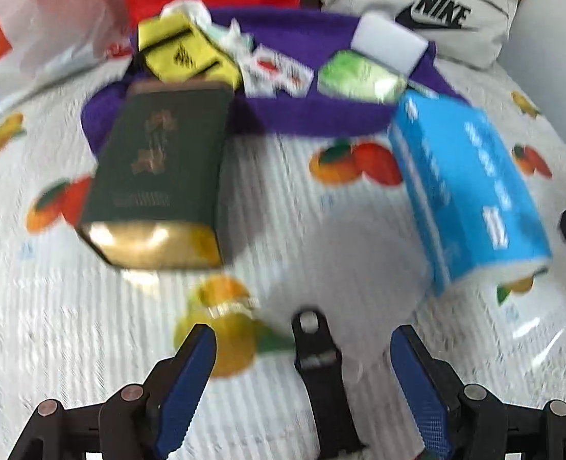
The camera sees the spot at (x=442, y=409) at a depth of 6.3 centimetres.
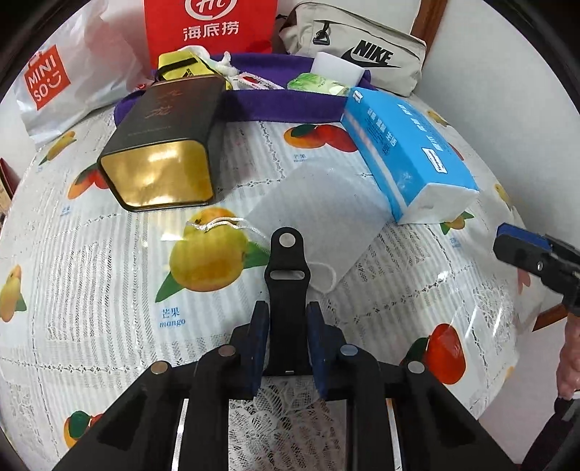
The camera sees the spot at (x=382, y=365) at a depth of 7.2 centimetres.
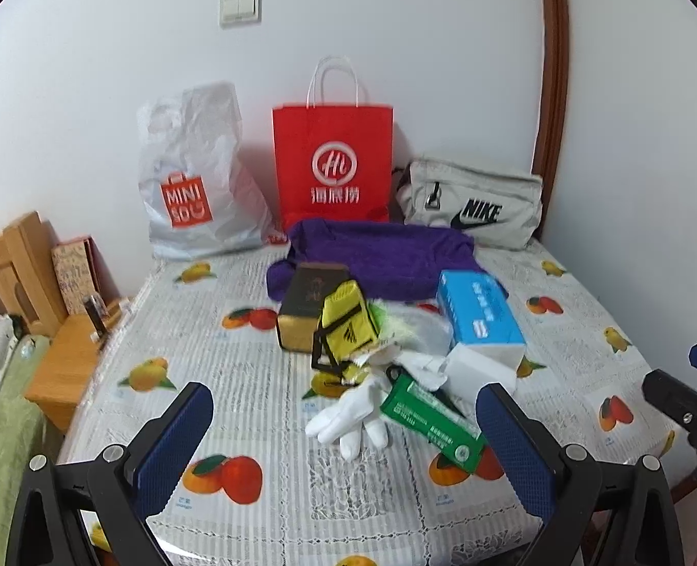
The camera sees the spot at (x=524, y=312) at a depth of 46.7 centimetres.
